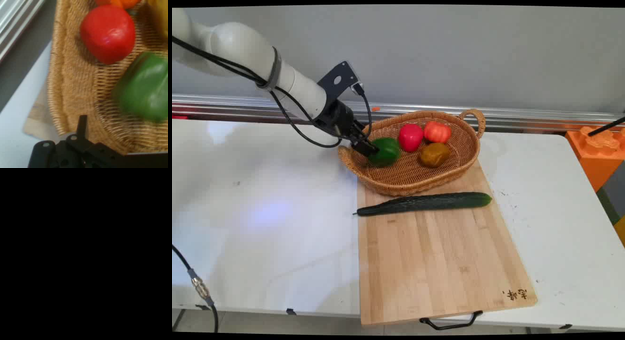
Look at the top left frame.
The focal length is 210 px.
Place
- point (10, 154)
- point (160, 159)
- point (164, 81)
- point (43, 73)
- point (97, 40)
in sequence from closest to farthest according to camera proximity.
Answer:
1. point (160, 159)
2. point (164, 81)
3. point (97, 40)
4. point (10, 154)
5. point (43, 73)

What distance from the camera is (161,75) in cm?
23.1

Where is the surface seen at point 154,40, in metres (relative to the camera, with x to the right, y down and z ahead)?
(0.105, -0.064, 0.312)

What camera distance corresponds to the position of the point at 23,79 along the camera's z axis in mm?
336

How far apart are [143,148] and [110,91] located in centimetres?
8.6

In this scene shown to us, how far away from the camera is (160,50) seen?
12.04 inches

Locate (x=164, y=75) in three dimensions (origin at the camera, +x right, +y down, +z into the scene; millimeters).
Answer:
(89, -9, 231)

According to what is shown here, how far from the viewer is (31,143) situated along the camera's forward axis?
296 mm

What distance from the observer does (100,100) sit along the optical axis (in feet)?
0.964

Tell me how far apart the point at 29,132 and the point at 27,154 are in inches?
1.16

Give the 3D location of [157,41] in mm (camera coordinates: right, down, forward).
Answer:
(109, -63, 311)

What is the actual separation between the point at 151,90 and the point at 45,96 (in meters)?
0.158

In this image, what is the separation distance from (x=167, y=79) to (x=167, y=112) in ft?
0.117

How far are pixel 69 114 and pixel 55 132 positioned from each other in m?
0.040

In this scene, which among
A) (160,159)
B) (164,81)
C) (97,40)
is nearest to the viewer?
(160,159)

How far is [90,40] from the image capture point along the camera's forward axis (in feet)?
0.887

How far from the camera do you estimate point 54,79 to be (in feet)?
0.844

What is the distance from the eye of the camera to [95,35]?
0.870 ft

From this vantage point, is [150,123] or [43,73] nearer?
[150,123]

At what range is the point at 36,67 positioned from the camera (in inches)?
13.24

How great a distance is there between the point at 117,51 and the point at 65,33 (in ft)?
0.246

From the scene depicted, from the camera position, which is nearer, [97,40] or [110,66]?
[97,40]

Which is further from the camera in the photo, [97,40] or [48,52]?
[48,52]
